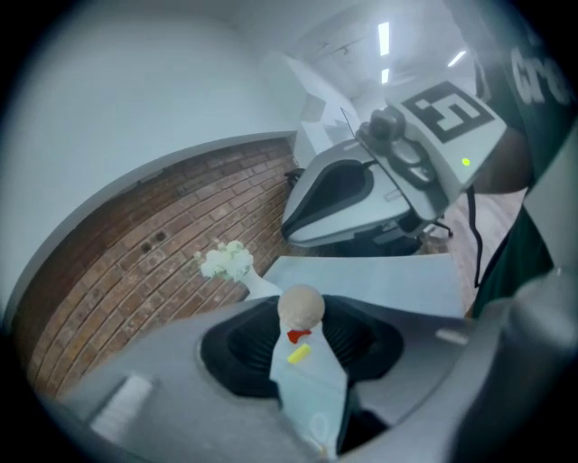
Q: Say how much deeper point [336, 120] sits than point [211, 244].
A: 1.038 m.
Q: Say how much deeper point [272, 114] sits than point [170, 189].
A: 0.289 m.
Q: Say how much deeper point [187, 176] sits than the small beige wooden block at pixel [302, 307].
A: 0.408 m.
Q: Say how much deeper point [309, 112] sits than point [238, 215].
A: 0.199 m.
